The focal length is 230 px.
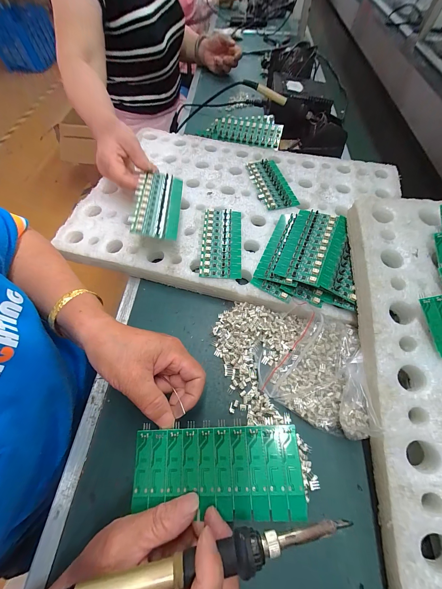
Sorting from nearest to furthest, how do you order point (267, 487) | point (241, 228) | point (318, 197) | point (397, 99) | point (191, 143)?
point (267, 487)
point (241, 228)
point (318, 197)
point (191, 143)
point (397, 99)

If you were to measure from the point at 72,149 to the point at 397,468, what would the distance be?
1.77 m

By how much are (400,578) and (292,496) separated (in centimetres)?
12.4

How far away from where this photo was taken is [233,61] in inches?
29.73

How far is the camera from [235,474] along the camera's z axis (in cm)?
18.8

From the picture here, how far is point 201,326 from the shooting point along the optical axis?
0.34 meters

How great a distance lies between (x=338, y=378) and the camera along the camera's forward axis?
290mm

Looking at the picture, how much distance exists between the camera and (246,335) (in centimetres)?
32.1

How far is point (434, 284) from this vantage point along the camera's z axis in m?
0.27

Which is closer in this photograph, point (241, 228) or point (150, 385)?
point (150, 385)

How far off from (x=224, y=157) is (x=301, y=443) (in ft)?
1.71

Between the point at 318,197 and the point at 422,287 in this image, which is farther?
the point at 318,197

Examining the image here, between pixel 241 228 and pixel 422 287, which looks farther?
pixel 241 228

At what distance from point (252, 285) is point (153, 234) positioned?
6.17 inches

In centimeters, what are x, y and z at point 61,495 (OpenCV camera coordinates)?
(-16.7, 21.1, 24.1)

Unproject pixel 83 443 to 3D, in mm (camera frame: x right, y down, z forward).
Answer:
(-159, 172, 265)

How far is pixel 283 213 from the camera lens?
1.321 feet

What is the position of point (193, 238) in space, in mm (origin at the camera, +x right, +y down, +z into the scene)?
(-44, -91, 373)

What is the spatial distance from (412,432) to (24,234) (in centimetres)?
46.9

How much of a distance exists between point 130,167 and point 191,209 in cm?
11.7

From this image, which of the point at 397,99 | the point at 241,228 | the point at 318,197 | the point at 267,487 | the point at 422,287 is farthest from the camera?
the point at 397,99

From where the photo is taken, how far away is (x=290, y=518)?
17.2cm

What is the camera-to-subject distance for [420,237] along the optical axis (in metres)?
0.30
